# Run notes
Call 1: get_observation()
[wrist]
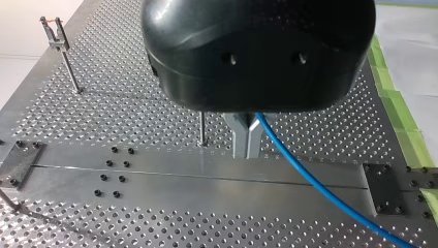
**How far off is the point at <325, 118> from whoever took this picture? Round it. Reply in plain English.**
It's 65 centimeters away.

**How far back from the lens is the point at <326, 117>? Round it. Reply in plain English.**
Roughly 65 centimeters.

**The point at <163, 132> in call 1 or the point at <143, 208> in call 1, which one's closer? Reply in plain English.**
The point at <143, 208> in call 1 is closer.

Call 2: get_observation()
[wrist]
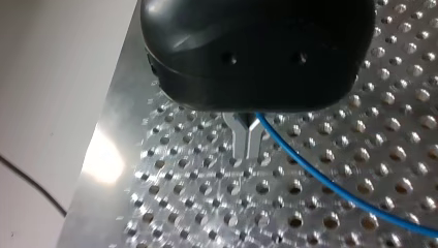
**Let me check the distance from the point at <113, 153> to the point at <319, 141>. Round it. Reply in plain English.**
Around 16 centimeters, point to point.

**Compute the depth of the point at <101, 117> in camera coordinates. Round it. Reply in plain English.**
The depth is 29 centimeters.

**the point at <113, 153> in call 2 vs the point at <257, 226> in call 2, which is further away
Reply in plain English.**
The point at <113, 153> in call 2 is the more distant one.

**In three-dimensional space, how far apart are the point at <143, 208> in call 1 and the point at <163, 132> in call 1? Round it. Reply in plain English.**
roughly 17 centimeters

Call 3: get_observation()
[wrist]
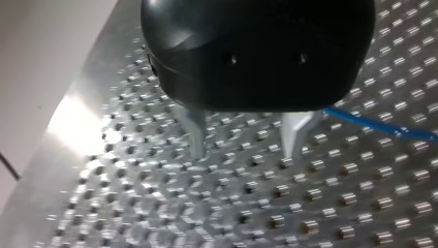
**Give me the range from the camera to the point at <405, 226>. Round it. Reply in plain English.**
Somewhere near 18 centimeters.

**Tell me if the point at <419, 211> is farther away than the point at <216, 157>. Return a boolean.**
false

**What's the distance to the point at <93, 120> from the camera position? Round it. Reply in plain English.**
28 centimeters or so.

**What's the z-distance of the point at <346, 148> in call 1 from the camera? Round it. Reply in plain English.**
Its depth is about 60 centimeters.

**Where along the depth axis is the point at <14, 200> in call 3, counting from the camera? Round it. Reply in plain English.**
I'd say 26 centimeters.

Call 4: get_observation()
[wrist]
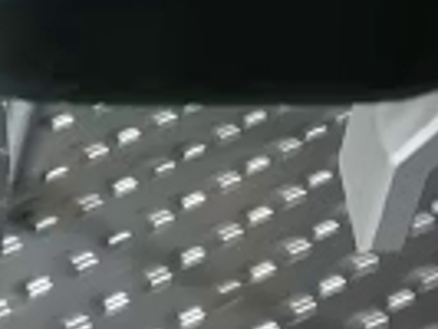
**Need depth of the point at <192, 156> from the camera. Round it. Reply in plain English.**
About 30 centimeters.

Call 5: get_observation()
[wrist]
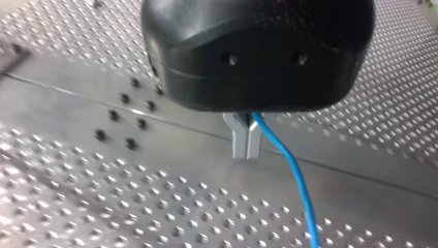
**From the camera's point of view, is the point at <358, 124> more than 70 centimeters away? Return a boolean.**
false

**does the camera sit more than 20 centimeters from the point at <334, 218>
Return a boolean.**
true

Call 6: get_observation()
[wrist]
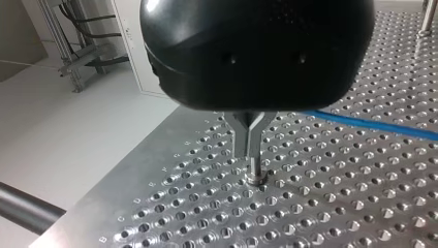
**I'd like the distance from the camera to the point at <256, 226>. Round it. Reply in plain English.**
That's 23 centimeters.

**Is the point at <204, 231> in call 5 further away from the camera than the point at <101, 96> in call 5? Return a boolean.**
false

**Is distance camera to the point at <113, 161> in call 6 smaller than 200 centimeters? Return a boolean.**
true

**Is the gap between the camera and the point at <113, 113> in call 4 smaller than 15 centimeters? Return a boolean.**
false

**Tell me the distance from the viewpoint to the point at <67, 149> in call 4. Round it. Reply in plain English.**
It's about 28 centimeters away.

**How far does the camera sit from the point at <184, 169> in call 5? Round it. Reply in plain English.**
Around 30 centimeters.

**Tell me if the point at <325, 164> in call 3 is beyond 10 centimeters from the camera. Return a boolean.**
true

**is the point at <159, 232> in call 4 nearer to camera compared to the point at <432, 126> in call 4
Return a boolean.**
false

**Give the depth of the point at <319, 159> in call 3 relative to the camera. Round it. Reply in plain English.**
That's 21 centimeters.

